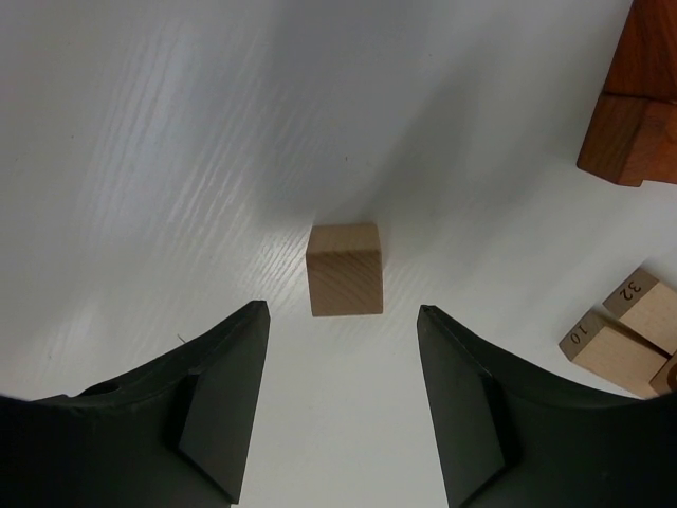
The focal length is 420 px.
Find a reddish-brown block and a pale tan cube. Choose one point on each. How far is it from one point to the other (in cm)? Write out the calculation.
Reddish-brown block: at (639, 91), depth ≈ 14.4 cm
Pale tan cube: at (344, 271), depth ≈ 16.3 cm
Difference across the image ≈ 12.1 cm
Depth difference = 16.3 - 14.4 = 1.9 cm
Total distance = √(difference across the image² + depth difference²) = √(12.1² + 1.9²) = 12.2 cm
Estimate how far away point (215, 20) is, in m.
0.152
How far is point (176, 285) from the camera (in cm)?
19.8
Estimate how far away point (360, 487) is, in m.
0.256
